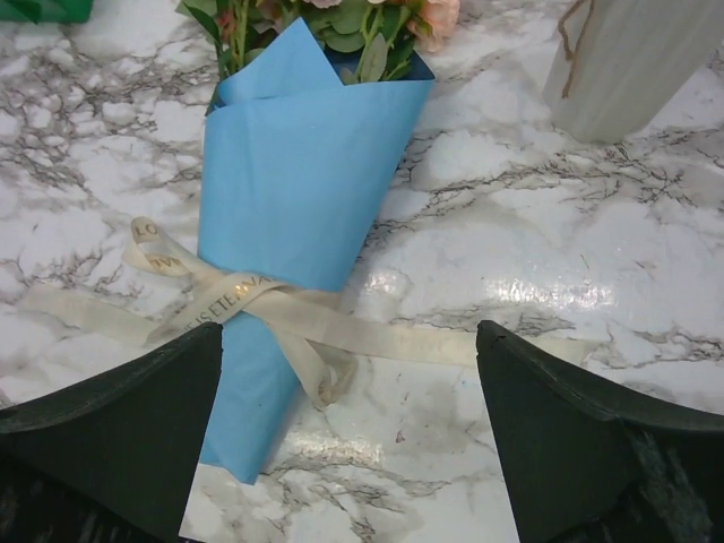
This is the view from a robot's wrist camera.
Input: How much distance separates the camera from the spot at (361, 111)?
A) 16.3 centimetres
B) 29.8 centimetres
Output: B
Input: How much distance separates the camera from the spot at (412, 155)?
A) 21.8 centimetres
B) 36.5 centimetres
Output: B
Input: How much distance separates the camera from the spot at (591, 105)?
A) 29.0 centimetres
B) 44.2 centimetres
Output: A
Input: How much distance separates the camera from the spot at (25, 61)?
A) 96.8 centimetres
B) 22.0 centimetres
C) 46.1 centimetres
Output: C
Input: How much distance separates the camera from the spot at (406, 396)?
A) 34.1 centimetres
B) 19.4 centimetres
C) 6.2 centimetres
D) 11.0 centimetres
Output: A
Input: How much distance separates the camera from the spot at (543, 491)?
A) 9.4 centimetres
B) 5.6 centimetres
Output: A
